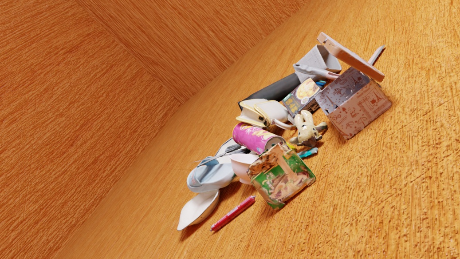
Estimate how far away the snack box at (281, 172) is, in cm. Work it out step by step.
Edge pixels: (258, 192), (300, 157)
Physical size parallel to the image plane ≈ 12.2 cm
Size in pixels = √((300 − 258)² + (192 − 157)²) = 55 px
Focal length ≈ 410 px
Distance = focal length × physical size ÷ size in pixels = 410 × 12.2 ÷ 55 = 90.9 cm
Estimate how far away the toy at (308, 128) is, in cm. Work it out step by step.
Edge pixels: (309, 111), (291, 144)
Physical size parallel to the image plane ≈ 9.4 cm
Size in pixels = √((309 − 291)² + (144 − 111)²) = 38 px
Distance = focal length × physical size ÷ size in pixels = 410 × 9.4 ÷ 38 = 101.4 cm
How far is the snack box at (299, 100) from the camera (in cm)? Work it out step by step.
Edge pixels: (289, 114), (319, 86)
Physical size parallel to the image plane ≈ 12.1 cm
Size in pixels = √((319 − 289)² + (114 − 86)²) = 41 px
Distance = focal length × physical size ÷ size in pixels = 410 × 12.1 ÷ 41 = 121.0 cm
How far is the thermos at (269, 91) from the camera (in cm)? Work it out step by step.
Edge pixels: (242, 101), (295, 73)
Physical size parallel to the image plane ≈ 20.0 cm
Size in pixels = √((295 − 242)² + (101 − 73)²) = 60 px
Distance = focal length × physical size ÷ size in pixels = 410 × 20.0 ÷ 60 = 136.7 cm
